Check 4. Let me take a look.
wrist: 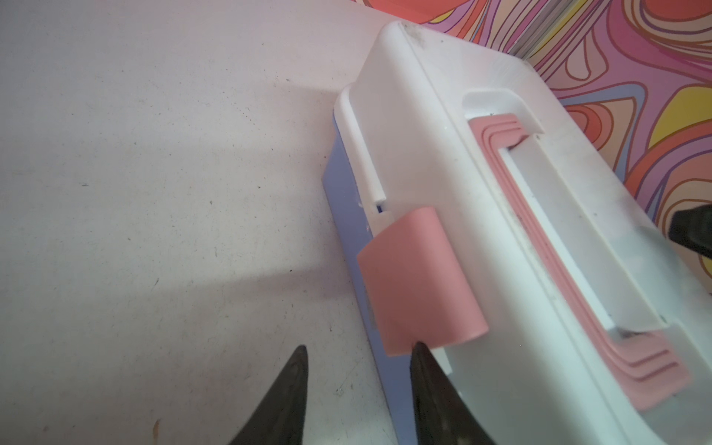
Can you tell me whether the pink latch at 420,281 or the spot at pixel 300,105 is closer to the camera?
The pink latch at 420,281
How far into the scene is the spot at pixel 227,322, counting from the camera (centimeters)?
15.3 cm
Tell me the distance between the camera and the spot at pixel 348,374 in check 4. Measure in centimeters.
16.5 cm
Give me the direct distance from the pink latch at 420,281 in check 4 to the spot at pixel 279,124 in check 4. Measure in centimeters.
20.6 cm
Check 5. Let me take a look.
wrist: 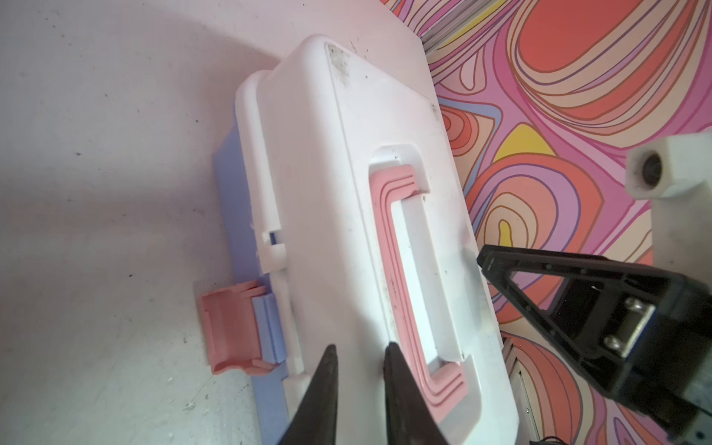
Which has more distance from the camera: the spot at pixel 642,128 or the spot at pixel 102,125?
The spot at pixel 642,128
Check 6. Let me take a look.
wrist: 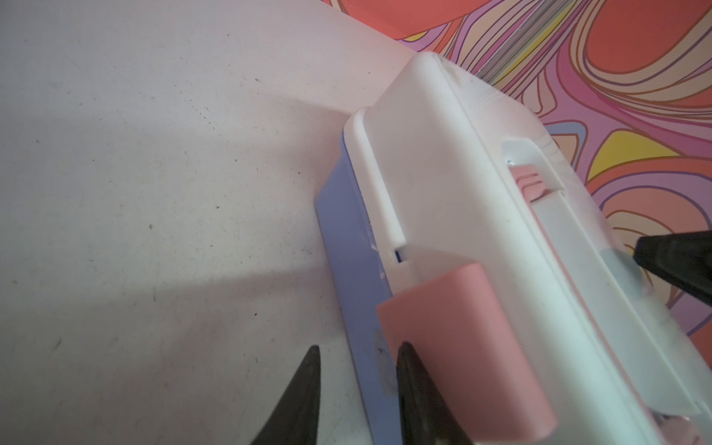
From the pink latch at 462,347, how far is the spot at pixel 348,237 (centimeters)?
9.1 cm
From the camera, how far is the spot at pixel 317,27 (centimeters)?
34.9 cm
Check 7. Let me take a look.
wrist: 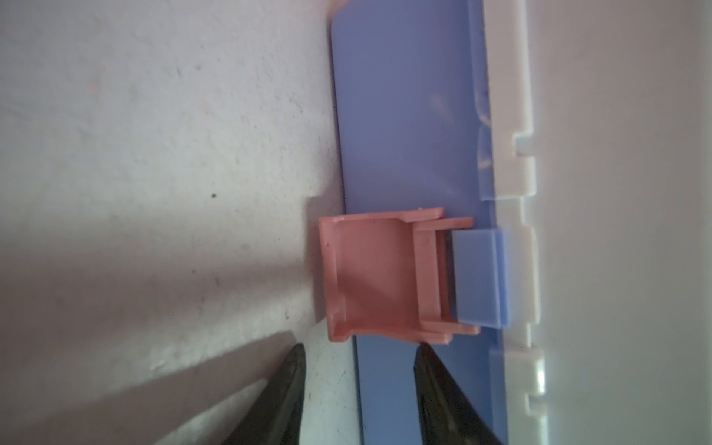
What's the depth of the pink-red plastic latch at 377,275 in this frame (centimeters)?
10.4 cm
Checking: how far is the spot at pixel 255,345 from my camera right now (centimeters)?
8.3 cm
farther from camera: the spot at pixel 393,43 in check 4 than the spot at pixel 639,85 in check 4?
No
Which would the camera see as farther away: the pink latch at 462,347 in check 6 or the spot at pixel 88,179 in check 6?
The spot at pixel 88,179 in check 6
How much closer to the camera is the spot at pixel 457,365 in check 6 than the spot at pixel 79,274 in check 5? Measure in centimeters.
5.0 cm
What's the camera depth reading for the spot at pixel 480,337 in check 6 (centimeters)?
7.6 cm
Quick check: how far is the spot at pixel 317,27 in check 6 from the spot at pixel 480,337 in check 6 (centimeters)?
40.6 cm
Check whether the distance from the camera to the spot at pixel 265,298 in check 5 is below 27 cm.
Yes
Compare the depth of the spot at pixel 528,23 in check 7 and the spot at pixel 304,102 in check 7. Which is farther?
The spot at pixel 304,102 in check 7
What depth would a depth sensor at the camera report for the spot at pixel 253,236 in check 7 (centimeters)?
8.4 cm
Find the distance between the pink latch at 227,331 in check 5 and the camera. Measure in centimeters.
15.2 cm
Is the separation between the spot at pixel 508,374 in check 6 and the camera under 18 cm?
Yes
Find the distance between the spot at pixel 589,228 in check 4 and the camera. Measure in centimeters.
11.8 cm
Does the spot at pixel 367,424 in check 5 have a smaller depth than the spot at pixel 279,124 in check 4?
Yes
